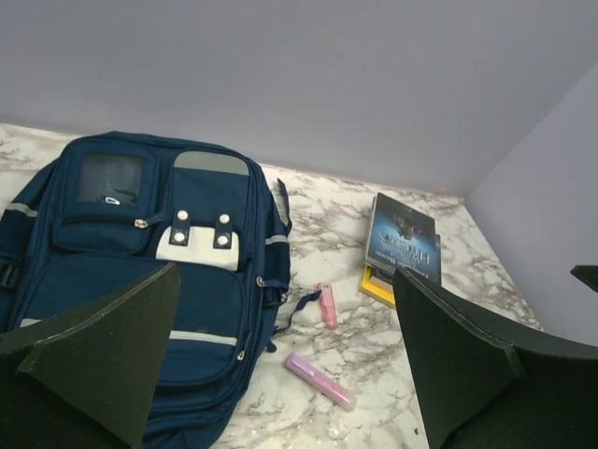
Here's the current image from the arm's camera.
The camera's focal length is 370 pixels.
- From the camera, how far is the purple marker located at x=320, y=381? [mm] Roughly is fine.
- The camera is 534 millimeters from the purple marker located at x=320, y=381.
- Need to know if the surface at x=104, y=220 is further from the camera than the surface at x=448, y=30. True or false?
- False
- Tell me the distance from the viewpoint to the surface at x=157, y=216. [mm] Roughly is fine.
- 508 millimeters, roughly.
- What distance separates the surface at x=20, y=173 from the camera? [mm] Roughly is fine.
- Estimated at 580 millimeters.
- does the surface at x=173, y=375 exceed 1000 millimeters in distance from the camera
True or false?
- False
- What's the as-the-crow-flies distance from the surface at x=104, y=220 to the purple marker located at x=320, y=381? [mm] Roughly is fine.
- Estimated: 374 millimeters.
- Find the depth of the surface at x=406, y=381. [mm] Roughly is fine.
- The camera is 598 millimeters from the surface at x=406, y=381.
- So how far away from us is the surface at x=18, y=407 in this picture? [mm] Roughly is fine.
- 66 millimeters from the camera.
